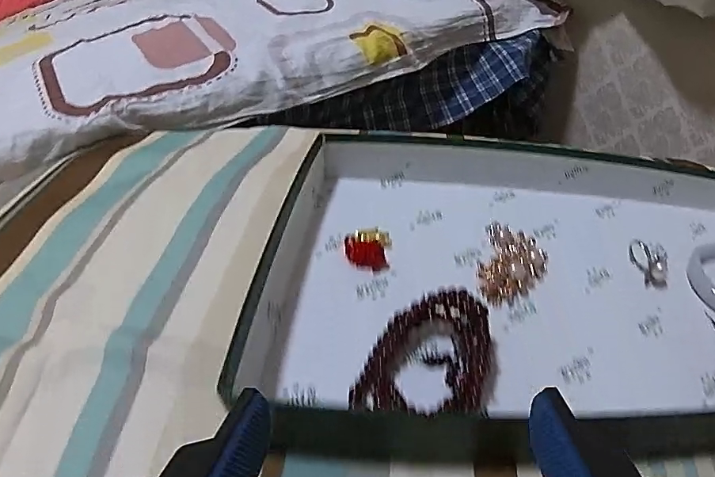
is the gold pearl brooch seen at <513, 268> thinner than 2 centimetres across
No
Can you estimate how far the red charm seen at <368, 248> is from the gold pearl brooch seen at <513, 268> in cm? Digits only.
7.9
Please tell me the depth of the striped cloth seen at <6, 359> as seen from the camera. I need it in cm. Digits only.
19.4
Who's closer to the camera, the red charm seen at <368, 248> or the green-rimmed box seen at <260, 319>?
green-rimmed box
depth of the bed seen at <125, 66>
I need it in cm. Digits only.
48.6
